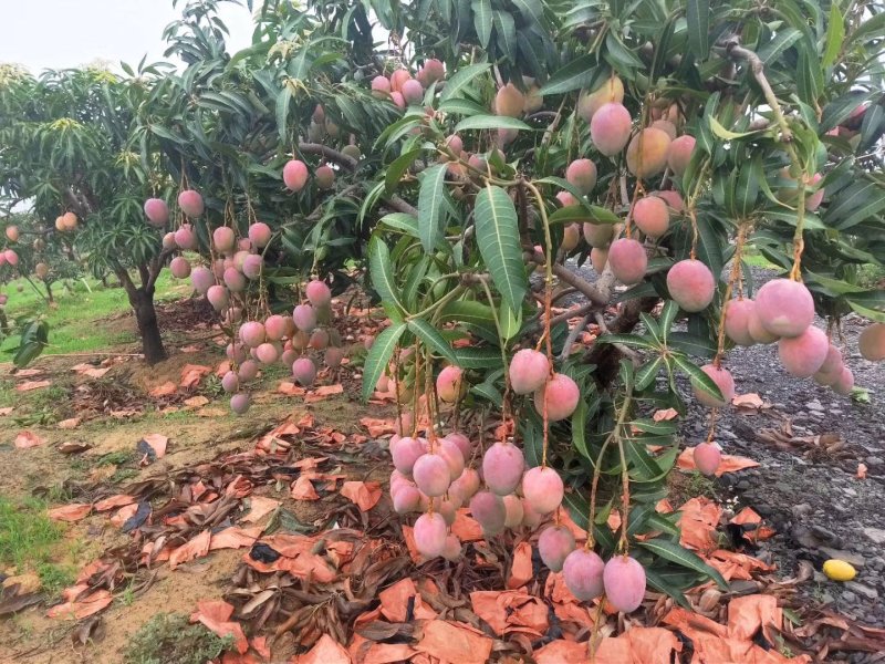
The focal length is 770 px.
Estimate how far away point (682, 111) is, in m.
1.55
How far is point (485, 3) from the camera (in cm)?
150.5
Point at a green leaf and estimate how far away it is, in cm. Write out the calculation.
Location: (501, 244)
Edges: (487, 185), (517, 310)
Size in pixels = sqrt((517 - 487)^2 + (310 - 185)^2) = 129 px
Real size: about 20.6 cm
Depth = focal length * real size / size in pixels = 770 * 20.6 / 129 = 123.0 cm
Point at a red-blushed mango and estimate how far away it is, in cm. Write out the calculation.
Location: (784, 307)
Edges: (759, 289), (810, 324)
Size in pixels = sqrt((810 - 759)^2 + (324 - 289)^2) = 62 px
Real size: about 9.7 cm
Depth = focal length * real size / size in pixels = 770 * 9.7 / 62 = 120.5 cm
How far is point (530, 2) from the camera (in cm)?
152.7
